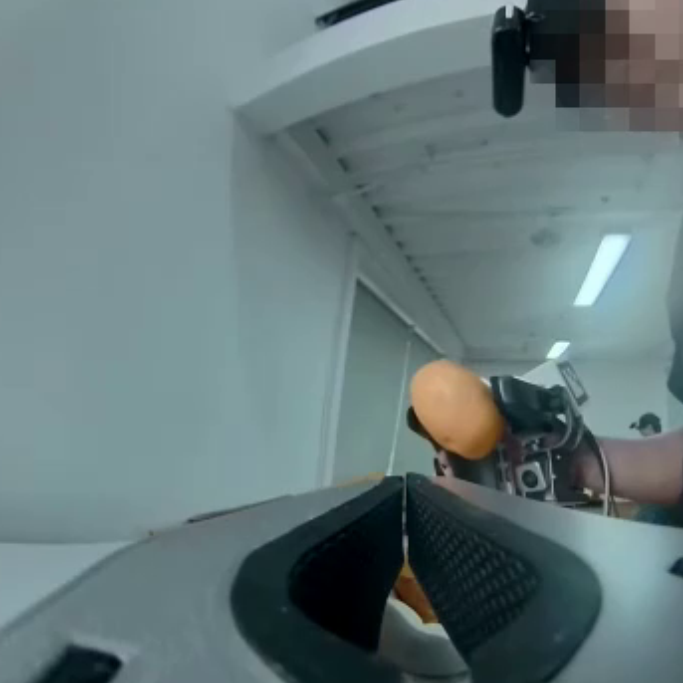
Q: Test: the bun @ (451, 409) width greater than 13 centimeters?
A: no
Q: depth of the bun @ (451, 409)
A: 22.1 centimeters or so.
